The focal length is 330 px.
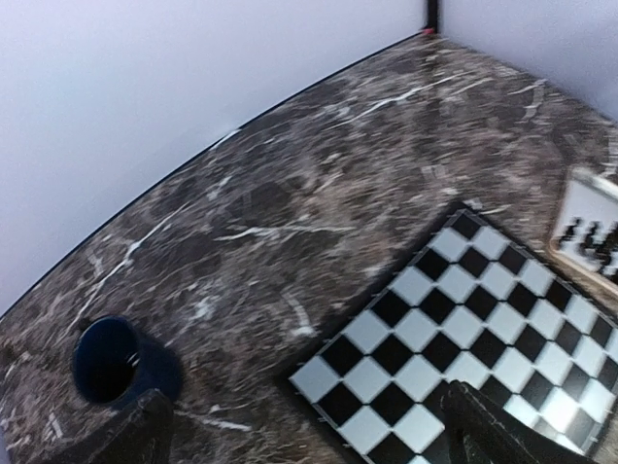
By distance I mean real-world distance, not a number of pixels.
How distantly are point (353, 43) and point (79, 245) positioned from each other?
0.64m

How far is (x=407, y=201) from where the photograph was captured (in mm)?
388

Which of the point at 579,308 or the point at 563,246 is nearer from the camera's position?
the point at 579,308

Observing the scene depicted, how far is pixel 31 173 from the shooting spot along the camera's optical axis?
36.3 centimetres

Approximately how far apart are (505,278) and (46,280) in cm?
64.4

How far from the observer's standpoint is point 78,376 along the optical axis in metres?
0.24

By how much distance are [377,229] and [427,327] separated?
131 millimetres

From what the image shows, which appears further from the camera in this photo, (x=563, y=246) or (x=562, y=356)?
(x=563, y=246)

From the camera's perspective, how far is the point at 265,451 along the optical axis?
0.844ft

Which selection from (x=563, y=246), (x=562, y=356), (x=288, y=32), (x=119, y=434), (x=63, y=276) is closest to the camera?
(x=119, y=434)

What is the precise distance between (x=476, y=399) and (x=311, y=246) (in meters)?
0.31

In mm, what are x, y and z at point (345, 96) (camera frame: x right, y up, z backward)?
(63, 230, -535)

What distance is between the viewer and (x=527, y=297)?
0.904 ft

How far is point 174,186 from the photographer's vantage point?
48.3 cm

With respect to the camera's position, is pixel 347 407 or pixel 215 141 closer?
pixel 347 407

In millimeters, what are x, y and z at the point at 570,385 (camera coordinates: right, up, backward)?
(240, -139, -216)

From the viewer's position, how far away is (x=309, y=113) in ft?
1.72

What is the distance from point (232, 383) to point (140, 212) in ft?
1.00

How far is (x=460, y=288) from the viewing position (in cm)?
29.7

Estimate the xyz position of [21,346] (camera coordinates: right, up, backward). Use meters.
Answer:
(-0.446, -0.179, -0.362)

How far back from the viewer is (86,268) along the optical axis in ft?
1.39

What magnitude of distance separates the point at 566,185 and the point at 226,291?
1.500ft

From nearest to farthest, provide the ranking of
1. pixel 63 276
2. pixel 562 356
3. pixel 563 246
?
pixel 562 356 → pixel 563 246 → pixel 63 276
